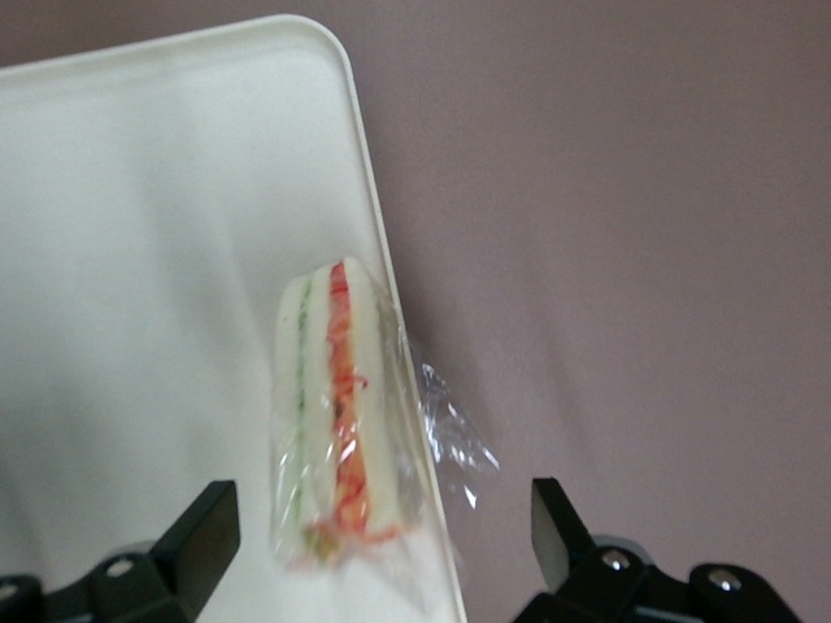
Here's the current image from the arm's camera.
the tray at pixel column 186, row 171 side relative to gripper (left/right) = left
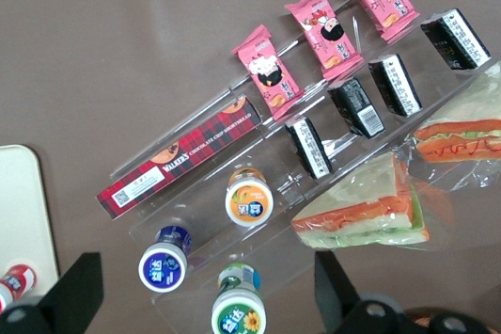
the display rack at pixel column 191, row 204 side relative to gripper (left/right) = left
